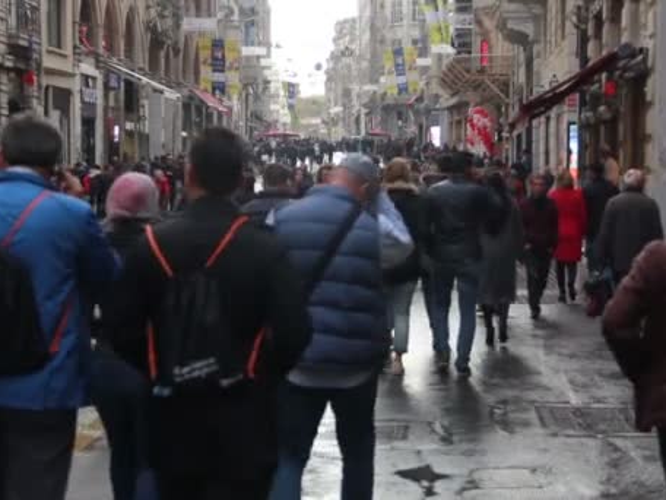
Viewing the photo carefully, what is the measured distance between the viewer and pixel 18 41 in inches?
1431

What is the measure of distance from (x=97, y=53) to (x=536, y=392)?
3620 cm

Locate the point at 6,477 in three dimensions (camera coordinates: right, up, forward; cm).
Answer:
(-115, -80, 472)

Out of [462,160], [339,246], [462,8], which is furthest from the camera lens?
[462,8]

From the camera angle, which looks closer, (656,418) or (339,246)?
(656,418)

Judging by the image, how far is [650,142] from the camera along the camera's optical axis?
63.7 feet

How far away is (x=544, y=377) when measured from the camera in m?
11.0

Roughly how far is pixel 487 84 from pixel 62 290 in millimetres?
43306

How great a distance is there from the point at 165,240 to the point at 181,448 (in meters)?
0.65

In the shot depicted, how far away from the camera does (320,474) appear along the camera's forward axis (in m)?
7.62

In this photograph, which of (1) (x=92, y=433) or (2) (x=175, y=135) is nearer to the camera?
(1) (x=92, y=433)

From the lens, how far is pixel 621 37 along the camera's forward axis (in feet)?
75.8

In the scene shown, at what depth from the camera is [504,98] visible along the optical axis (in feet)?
155

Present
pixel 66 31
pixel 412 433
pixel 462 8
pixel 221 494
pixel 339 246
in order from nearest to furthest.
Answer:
pixel 221 494 → pixel 339 246 → pixel 412 433 → pixel 66 31 → pixel 462 8

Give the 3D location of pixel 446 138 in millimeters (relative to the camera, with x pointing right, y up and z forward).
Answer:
(6106, 6027, 72167)

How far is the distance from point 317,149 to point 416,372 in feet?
209

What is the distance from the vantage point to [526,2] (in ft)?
121

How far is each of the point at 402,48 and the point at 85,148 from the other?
88.0 ft

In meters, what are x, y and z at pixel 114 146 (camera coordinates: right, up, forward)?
(-7.87, 3.71, 48.14)

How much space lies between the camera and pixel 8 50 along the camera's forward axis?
36.2 meters

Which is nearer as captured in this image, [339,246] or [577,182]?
[339,246]

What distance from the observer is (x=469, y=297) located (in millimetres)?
11234

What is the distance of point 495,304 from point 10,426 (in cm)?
866
